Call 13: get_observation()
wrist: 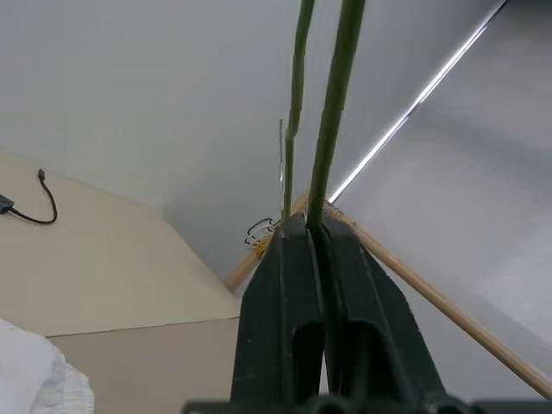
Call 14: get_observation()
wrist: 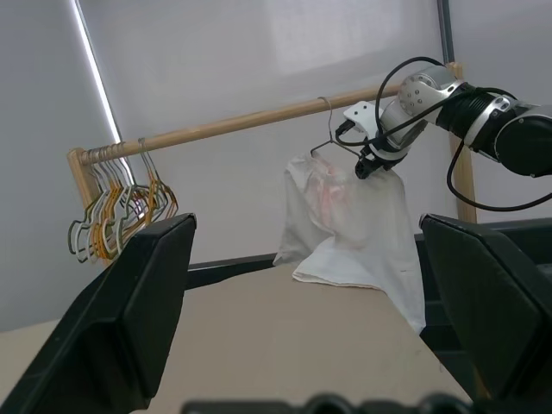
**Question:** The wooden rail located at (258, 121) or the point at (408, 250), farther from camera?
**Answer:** wooden rail located at (258, 121)

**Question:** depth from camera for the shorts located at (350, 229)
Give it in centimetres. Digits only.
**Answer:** 68.5

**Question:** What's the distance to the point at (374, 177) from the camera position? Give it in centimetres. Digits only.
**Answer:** 61.8

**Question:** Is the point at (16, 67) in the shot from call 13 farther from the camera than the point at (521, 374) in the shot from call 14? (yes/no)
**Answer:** yes

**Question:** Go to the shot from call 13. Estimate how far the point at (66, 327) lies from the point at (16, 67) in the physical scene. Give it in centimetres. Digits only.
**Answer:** 39.5

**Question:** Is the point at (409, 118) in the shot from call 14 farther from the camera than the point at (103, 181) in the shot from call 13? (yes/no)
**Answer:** no

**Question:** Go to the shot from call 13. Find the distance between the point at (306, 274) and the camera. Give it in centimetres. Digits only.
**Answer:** 6.9

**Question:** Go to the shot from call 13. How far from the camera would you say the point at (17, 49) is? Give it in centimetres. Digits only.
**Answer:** 47.9

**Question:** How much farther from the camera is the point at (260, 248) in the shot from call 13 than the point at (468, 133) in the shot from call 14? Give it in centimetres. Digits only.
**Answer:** 30.8

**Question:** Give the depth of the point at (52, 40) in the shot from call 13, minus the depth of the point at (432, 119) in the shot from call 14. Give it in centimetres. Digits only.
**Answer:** 7.5

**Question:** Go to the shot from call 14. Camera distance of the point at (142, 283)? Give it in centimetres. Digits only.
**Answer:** 6.6

